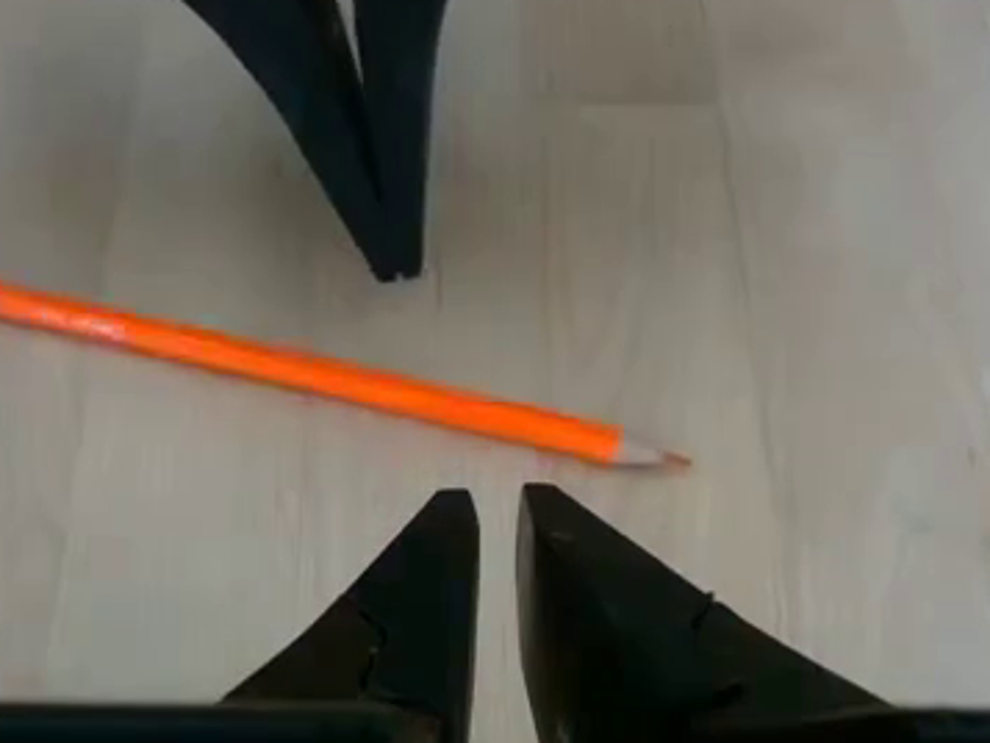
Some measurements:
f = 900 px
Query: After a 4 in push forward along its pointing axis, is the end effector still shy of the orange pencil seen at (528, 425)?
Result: no
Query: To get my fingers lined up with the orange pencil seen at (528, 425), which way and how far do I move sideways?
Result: 0.014 m to the right
